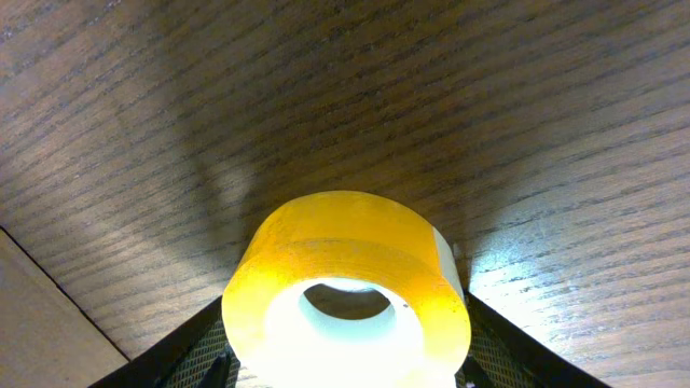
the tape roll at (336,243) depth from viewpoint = 66 millimetres
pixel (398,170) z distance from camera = 78 millimetres
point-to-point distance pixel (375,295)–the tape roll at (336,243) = 34 millimetres
